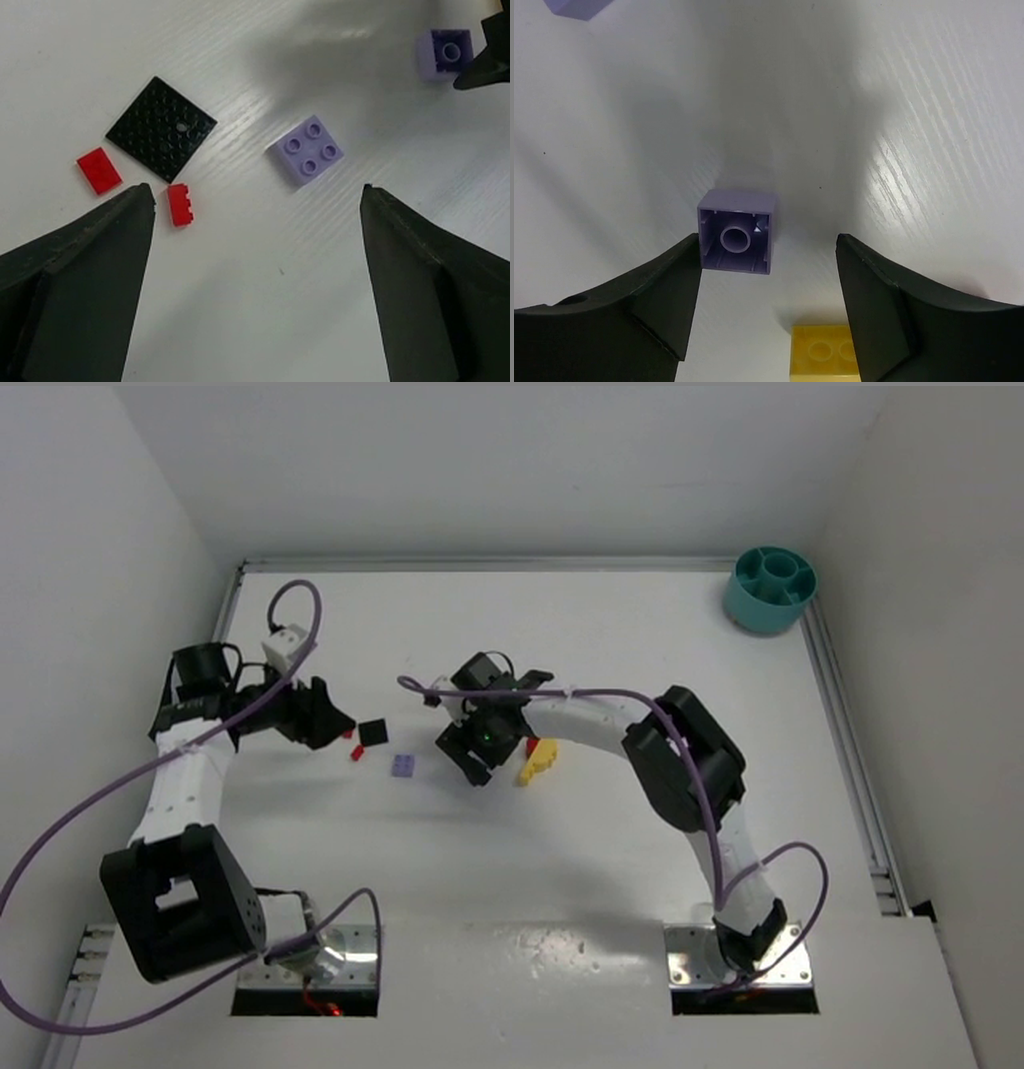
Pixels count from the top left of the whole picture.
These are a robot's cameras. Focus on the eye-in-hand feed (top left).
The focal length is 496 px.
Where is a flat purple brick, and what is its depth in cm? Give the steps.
Pixel: (309, 150)
Edge pixels: (289, 132), (320, 173)
Span in pixels = sqrt((320 - 289)^2 + (173 - 132)^2) = 51 px
True span: about 3.1 cm
Distance from the camera = focal length * true span / span in pixels = 496 * 3.1 / 51 = 30.1 cm
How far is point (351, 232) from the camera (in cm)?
31.5
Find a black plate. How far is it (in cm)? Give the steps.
Pixel: (162, 126)
Edge pixels: (130, 106), (193, 153)
Span in pixels = sqrt((193 - 130)^2 + (153 - 106)^2) = 79 px
True span: about 4.6 cm
Distance from the camera = focal length * true span / span in pixels = 496 * 4.6 / 79 = 28.9 cm
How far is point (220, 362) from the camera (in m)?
0.284
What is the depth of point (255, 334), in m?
0.291
